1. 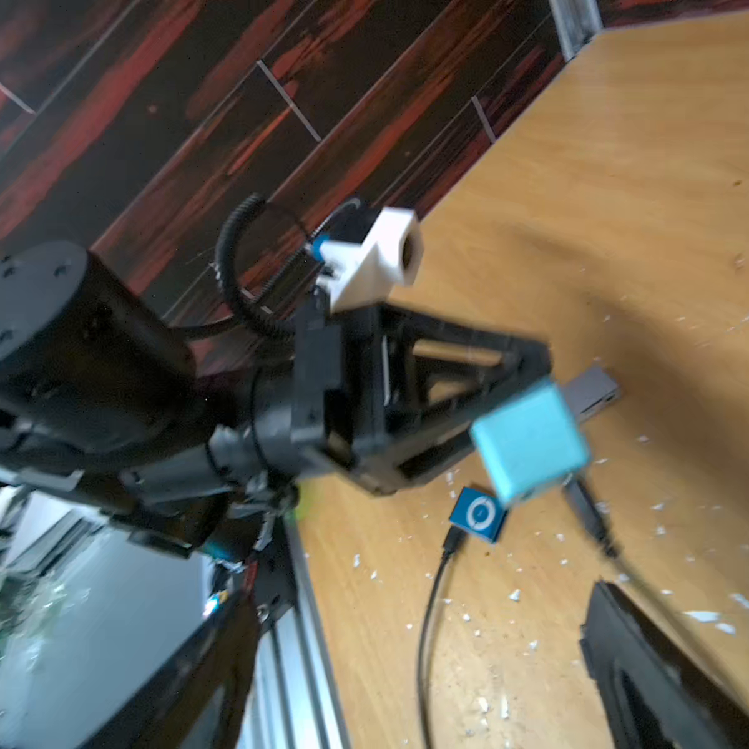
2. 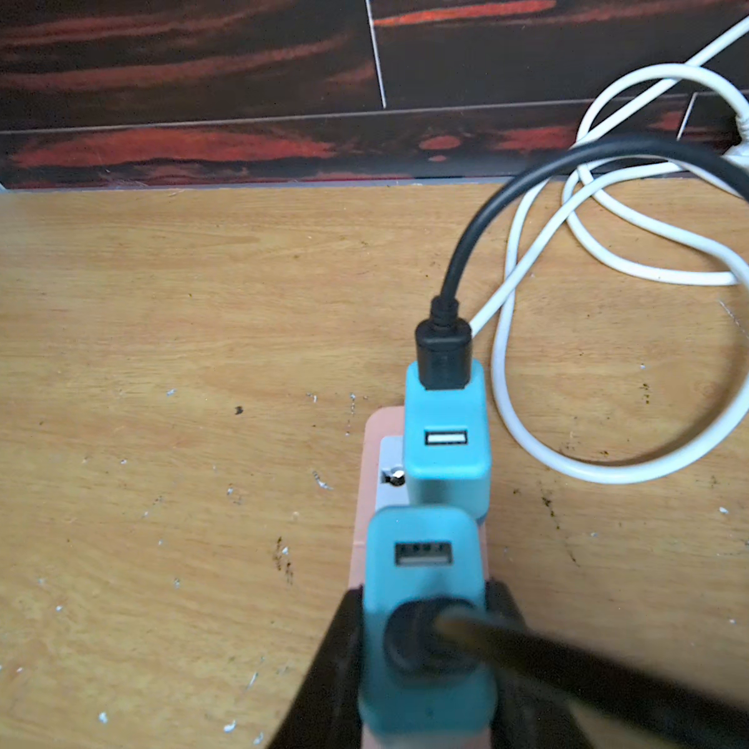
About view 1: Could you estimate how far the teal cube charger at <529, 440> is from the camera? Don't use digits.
Fifteen centimetres
